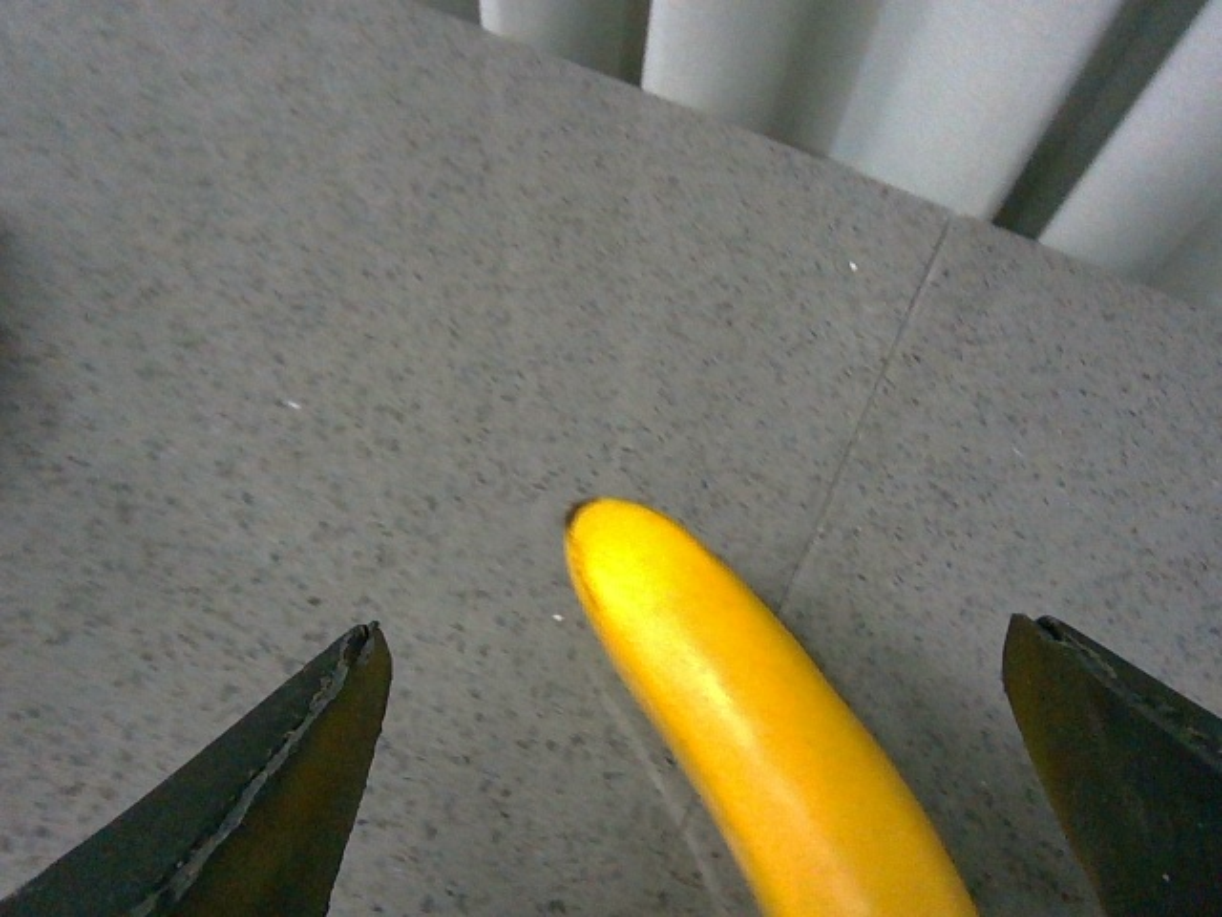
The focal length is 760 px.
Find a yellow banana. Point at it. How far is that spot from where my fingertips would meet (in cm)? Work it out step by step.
Where the fingertips would meet: pixel (672, 638), depth ≈ 10.0 cm
Yellow banana: pixel (829, 835), depth ≈ 13.9 cm
Forward = object depth - fingertip depth = 13.9 - 10.0 = 3.9 cm
Right of the fingertips ≈ 3.2 cm
Down from the fingertips ≈ 4.5 cm
Straight-line distance = sqrt(forward^2 + right^2 + down^2) = sqrt(3.9^2 + 3.2^2 + 4.5^2) = 6.8 cm
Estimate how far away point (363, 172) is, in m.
0.28
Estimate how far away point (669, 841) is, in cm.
17.2
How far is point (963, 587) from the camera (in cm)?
21.0
